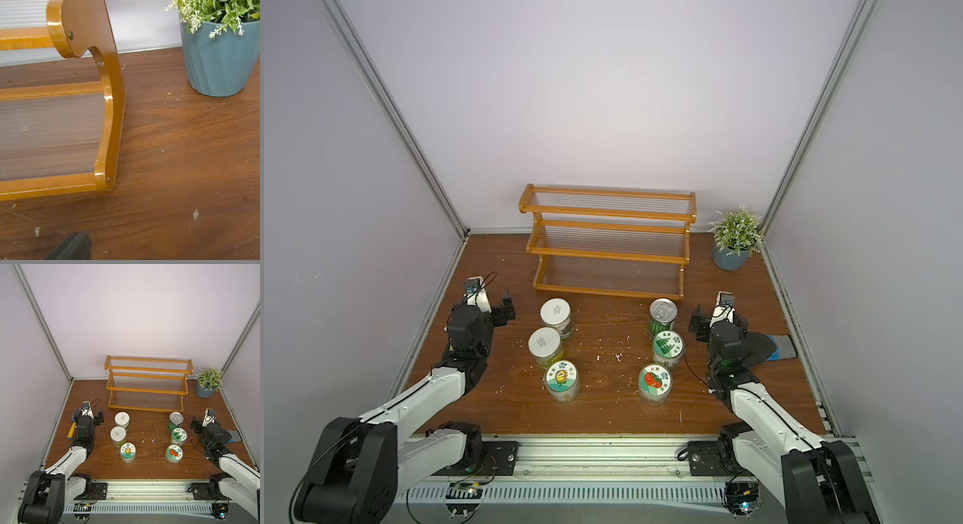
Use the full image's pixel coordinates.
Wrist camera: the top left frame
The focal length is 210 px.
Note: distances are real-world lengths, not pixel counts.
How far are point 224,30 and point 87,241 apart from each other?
247 mm

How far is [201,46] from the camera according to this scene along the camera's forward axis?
0.916 ft

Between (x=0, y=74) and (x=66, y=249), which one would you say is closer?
(x=66, y=249)

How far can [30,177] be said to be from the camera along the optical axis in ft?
0.955

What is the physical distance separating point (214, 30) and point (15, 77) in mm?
409

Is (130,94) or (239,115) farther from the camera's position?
(130,94)

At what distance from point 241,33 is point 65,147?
272 mm

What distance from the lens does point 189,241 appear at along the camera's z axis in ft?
0.667

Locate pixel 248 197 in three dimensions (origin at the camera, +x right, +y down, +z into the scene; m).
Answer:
(0.137, 0.074, 0.218)

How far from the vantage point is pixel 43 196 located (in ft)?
0.898

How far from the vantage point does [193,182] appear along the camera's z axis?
246mm

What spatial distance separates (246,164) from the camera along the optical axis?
24.6cm

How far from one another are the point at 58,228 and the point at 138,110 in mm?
189

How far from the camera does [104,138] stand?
0.873 feet

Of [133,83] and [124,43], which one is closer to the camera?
[133,83]

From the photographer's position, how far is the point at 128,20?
17.60 inches

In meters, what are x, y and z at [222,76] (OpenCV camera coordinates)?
(0.143, -0.078, 0.298)
